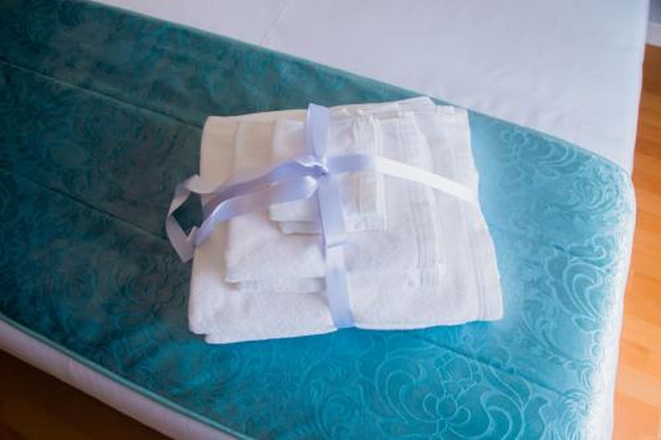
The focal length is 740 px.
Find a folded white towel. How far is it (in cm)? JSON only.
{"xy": [366, 303], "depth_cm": 88.0}
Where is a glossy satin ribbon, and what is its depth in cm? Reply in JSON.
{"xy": [295, 189], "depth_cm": 87.9}
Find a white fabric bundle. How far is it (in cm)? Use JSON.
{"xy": [385, 235], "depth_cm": 87.6}
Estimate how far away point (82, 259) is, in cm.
100.7
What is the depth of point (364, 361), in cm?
90.6
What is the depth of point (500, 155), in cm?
107.4
